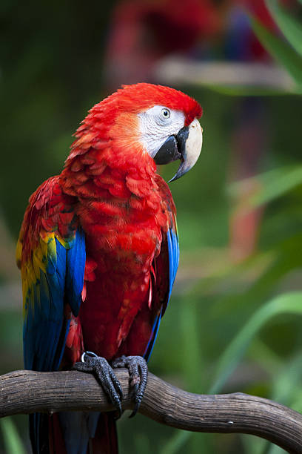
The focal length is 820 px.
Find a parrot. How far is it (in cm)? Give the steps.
Pixel: (105, 254)
Endpoints: (61, 450), (143, 82)
Apparent size = √((143 − 61)² + (450 − 82)²) = 377 px
Physical size ≈ 40.0 cm
Distance = focal length × physical size / apparent size = 820 × 40.0 / 377 = 87.0 cm
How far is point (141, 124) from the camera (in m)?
0.823
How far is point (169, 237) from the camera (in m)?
0.902
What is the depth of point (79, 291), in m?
0.862
